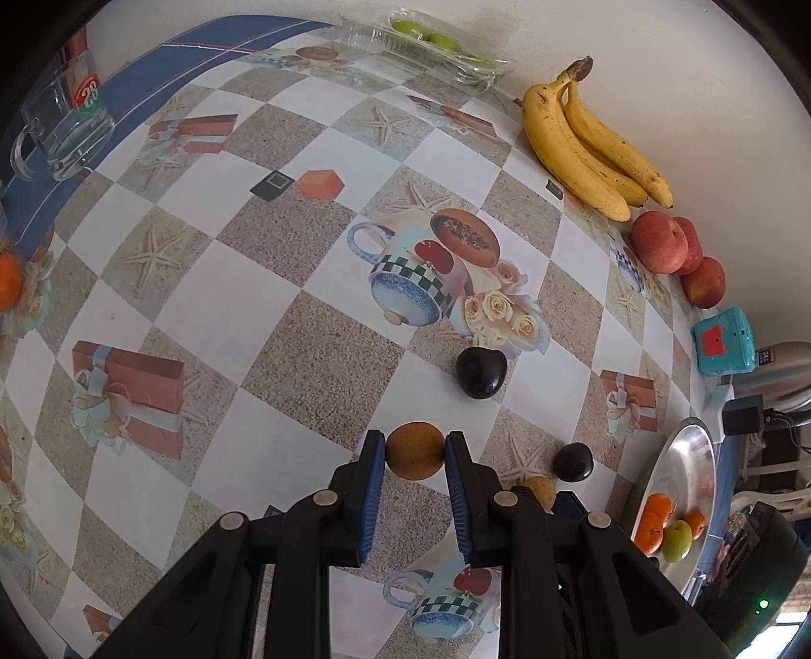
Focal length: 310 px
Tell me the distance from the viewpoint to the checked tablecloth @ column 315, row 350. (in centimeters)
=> I'd say 15.4 centimeters.
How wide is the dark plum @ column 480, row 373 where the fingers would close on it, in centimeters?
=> 2.8 centimeters wide.
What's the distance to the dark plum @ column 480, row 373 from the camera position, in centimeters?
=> Roughly 15.9 centimeters from the viewpoint.
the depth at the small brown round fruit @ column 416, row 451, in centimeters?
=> 12.3 centimeters.
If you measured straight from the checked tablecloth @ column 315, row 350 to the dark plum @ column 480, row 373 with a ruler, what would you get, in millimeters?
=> It's about 86 millimeters.
